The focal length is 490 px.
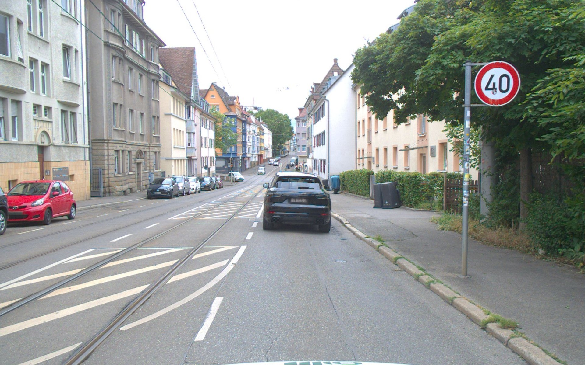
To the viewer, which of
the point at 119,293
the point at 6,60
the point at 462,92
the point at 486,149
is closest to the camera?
the point at 119,293

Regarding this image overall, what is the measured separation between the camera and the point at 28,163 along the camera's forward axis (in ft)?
73.4

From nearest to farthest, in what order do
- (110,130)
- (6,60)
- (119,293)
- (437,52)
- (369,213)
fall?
(119,293), (437,52), (369,213), (6,60), (110,130)

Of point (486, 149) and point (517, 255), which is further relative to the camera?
point (486, 149)

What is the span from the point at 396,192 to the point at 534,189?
1085 centimetres

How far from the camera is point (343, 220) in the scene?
53.5ft

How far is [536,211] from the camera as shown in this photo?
8181mm

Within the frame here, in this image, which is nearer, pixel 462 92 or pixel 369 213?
pixel 462 92

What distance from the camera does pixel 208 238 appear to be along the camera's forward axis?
12274 millimetres

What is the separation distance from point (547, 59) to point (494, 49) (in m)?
1.70

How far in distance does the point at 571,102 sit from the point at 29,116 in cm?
2255

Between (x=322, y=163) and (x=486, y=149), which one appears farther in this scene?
(x=322, y=163)

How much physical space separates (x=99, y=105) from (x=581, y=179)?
32.2 m

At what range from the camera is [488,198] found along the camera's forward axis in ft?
39.0

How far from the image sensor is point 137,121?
137 ft

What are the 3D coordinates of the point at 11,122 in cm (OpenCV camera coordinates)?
(-1224, -234, 2105)

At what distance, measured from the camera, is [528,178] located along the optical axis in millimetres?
9791

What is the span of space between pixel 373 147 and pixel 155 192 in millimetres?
17853

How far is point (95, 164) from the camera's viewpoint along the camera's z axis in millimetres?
33865

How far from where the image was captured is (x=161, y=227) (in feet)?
48.5

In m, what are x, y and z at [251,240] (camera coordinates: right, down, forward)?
(-1.07, 1.37, 11.48)

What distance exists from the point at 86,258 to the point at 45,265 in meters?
0.84

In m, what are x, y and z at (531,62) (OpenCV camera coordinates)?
(3.73, -1.78, 7.82)
